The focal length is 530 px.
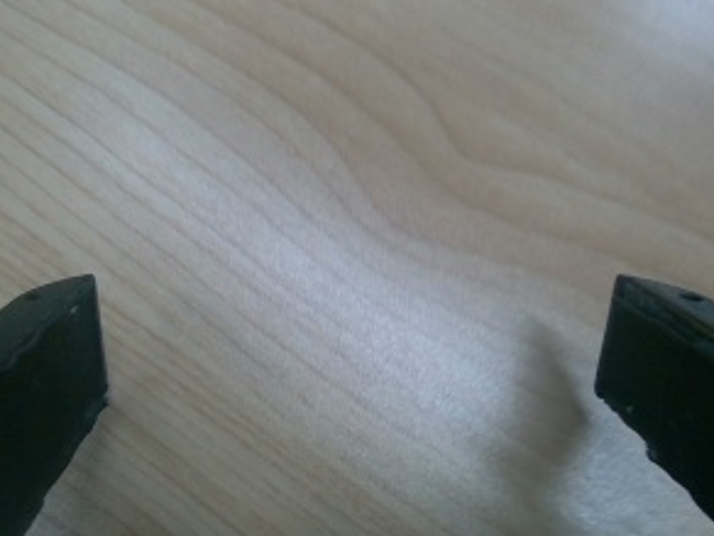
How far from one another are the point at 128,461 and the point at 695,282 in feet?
0.398

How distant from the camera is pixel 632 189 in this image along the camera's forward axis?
126mm

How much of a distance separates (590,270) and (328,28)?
8.5 centimetres

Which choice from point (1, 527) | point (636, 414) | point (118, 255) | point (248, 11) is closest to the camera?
point (1, 527)

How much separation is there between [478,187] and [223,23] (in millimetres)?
75

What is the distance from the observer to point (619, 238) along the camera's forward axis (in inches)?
4.79

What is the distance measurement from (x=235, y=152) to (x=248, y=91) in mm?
17

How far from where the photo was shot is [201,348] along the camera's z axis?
103 mm

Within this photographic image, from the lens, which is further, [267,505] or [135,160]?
[135,160]

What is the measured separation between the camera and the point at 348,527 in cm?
9.6

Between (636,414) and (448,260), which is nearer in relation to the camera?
(636,414)

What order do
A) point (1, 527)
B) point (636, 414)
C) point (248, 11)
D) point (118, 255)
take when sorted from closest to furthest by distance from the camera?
point (1, 527) → point (636, 414) → point (118, 255) → point (248, 11)

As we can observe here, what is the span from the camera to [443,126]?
0.127 m

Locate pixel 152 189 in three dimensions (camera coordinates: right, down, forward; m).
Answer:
(-0.045, -0.017, 0.114)

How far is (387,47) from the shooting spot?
133 mm

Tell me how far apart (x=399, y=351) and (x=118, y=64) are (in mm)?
95

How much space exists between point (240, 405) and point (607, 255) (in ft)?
0.274

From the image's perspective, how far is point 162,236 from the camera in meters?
0.110

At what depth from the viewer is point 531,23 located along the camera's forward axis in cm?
14.0

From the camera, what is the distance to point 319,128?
123mm

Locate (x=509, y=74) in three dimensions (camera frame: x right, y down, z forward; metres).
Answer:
(0.037, -0.047, 0.134)

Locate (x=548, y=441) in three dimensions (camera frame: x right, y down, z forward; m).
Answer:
(0.036, 0.033, 0.106)

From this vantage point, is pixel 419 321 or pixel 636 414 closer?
pixel 636 414
